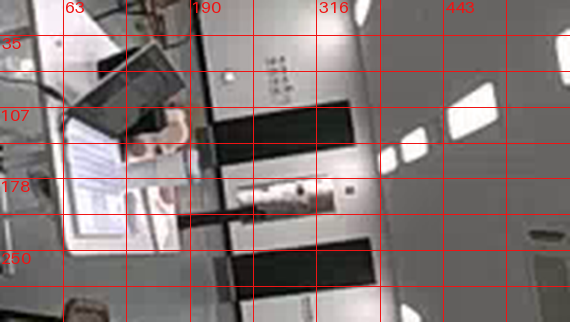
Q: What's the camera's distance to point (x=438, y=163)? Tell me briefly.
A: The distance between the lens and point (x=438, y=163) is 6.86 meters.
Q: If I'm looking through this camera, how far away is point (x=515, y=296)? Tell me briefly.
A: Looking through the camera, point (x=515, y=296) is about 5.18 meters away.
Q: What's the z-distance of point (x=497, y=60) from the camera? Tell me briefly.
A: The range from the camera to point (x=497, y=60) is 4.98 meters.
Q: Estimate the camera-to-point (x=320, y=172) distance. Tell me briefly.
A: Measured from the camera, point (x=320, y=172) is 9.09 meters away.
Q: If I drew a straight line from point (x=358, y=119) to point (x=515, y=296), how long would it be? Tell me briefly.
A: Measured in 3D, the distance from point (x=358, y=119) to point (x=515, y=296) is 4.22 meters.
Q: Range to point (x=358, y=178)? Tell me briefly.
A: Measured from the camera, point (x=358, y=178) is 9.18 meters away.
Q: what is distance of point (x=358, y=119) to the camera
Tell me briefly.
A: From the viewpoint of this photo, point (x=358, y=119) is 9.01 meters away.
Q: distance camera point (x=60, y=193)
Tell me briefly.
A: Seen from the camera, point (x=60, y=193) lies at a depth of 1.14 meters.
